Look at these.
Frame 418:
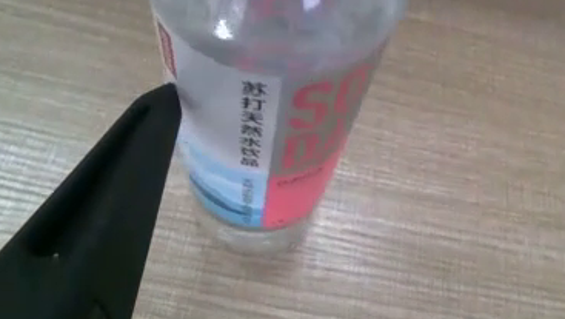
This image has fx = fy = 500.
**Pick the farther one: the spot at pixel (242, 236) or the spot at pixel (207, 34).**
the spot at pixel (242, 236)

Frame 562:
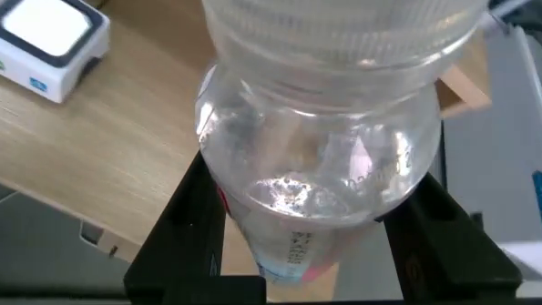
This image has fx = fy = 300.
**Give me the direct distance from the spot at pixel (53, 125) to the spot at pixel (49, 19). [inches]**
About 4.8 in.

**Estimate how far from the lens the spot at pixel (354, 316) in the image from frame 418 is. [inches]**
The depth is 8.7 in.

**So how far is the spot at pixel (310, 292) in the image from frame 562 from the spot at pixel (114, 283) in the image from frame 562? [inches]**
Roughly 28.8 in.

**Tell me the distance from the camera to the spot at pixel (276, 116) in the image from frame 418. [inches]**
About 4.5 in.

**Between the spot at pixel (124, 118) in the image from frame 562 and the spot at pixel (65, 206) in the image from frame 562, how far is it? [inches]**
I'd say 5.2 in.

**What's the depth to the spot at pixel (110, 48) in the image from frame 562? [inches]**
The depth is 16.7 in.

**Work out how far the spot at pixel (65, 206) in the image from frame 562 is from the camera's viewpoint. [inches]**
13.4 in.

